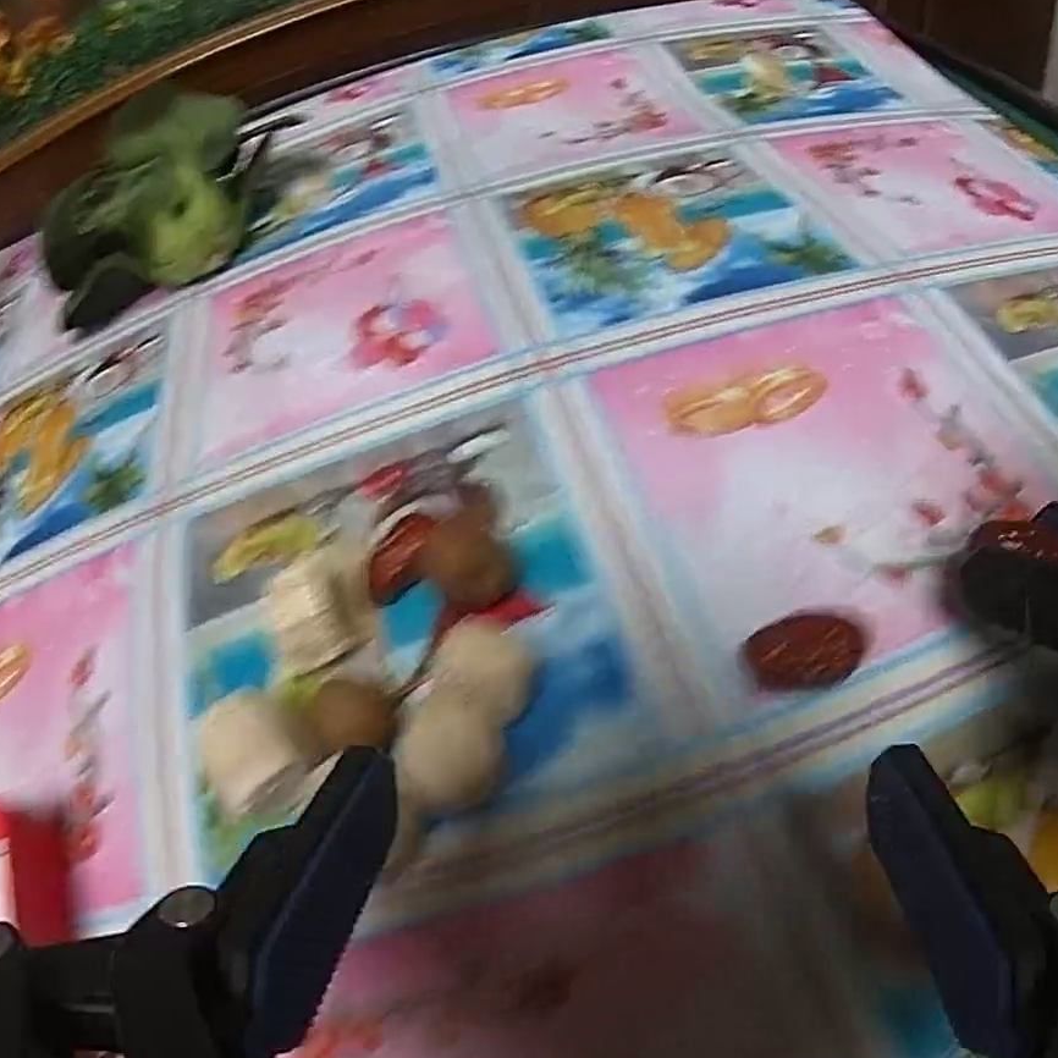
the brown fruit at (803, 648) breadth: 2 cm.
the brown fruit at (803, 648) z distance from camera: 18 cm.
